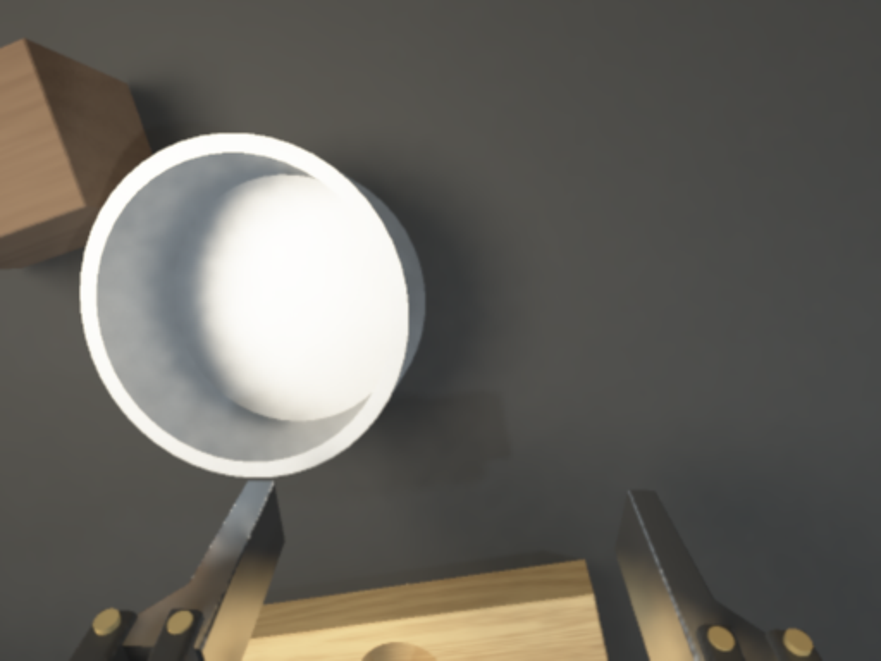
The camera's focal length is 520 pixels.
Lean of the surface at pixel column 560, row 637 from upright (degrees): 90°
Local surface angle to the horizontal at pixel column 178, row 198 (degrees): 88°
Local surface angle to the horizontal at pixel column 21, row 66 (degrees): 1°
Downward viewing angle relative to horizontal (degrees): 79°
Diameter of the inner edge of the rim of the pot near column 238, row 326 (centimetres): 10 centimeters
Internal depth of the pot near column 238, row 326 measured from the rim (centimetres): 4 centimeters
